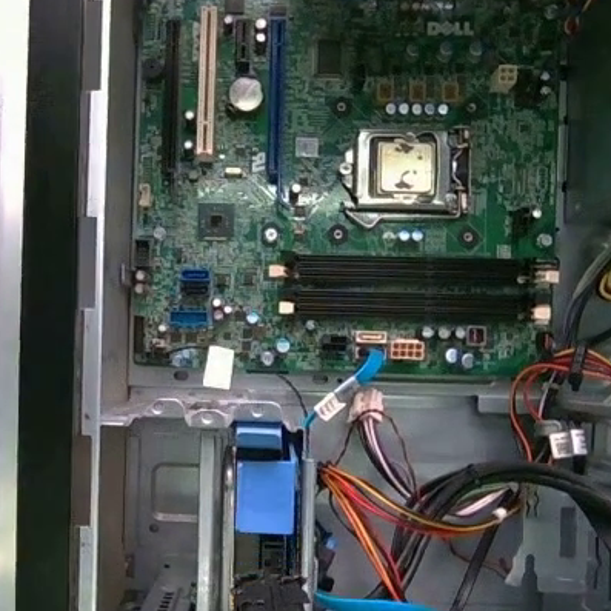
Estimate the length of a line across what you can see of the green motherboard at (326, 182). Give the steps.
Real size ≈ 24.5 cm
Opposite edges: (137, 178), (558, 188)
Apparent size = √((558 − 137)² + (188 − 178)²) = 421 px
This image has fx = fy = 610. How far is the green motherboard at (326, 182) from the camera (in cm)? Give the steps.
Depth = focal length × real size ÷ apparent size = 610 × 24.5 ÷ 421 = 35.5 cm
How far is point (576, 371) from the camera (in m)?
0.31
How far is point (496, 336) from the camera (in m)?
0.35
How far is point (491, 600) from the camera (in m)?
0.36
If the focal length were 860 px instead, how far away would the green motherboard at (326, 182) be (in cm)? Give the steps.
Depth = focal length × real size ÷ apparent size = 860 × 24.5 ÷ 421 = 50.0 cm
